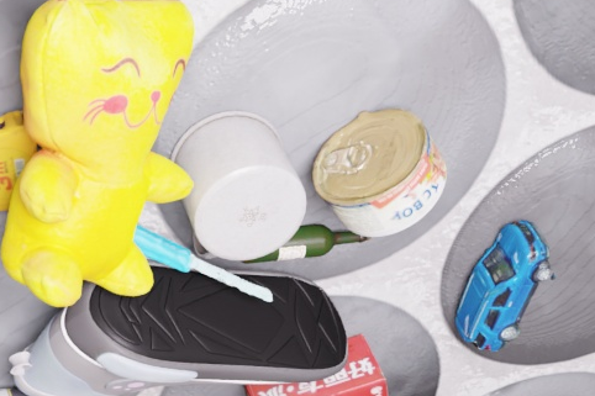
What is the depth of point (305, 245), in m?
0.855
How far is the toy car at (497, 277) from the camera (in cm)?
93.1
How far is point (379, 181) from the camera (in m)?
0.776
